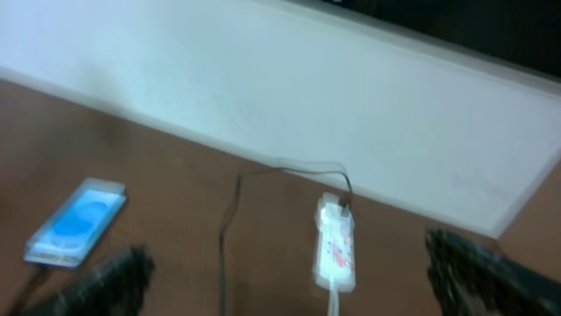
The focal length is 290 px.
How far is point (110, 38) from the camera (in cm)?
66.5
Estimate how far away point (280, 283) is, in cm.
45.8
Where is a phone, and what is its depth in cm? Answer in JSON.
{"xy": [59, 245], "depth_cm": 40.8}
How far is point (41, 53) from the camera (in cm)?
71.9
